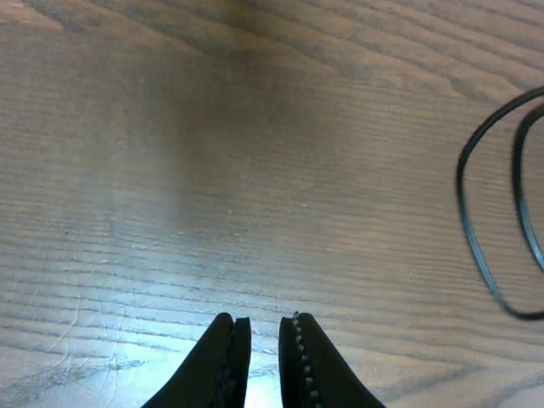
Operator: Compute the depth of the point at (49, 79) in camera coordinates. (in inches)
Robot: roughly 7.8 in
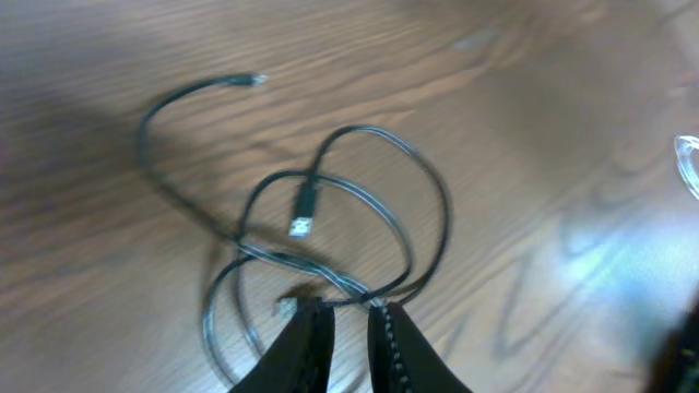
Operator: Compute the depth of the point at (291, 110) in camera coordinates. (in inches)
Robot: roughly 11.7 in
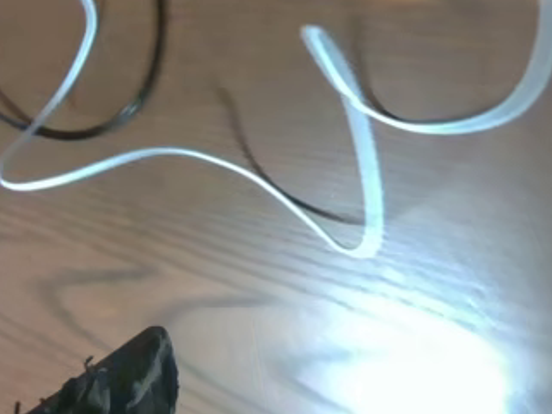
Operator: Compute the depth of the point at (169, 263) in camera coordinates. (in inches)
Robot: roughly 14.8 in
